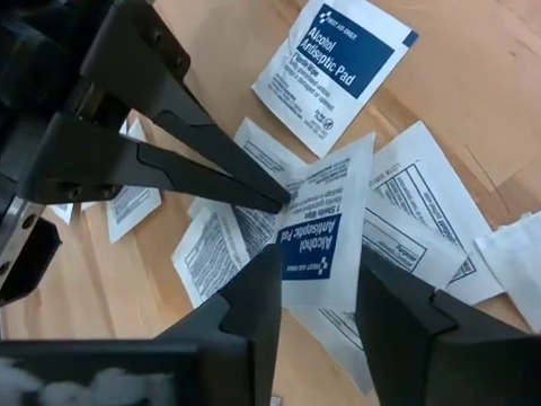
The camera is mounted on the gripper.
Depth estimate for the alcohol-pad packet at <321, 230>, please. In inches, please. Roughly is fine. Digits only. 4
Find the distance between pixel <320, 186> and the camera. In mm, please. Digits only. 114
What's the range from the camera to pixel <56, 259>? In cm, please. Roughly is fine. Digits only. 27
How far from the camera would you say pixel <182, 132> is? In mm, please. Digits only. 119
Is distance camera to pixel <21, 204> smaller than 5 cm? No
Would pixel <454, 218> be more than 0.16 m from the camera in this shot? No
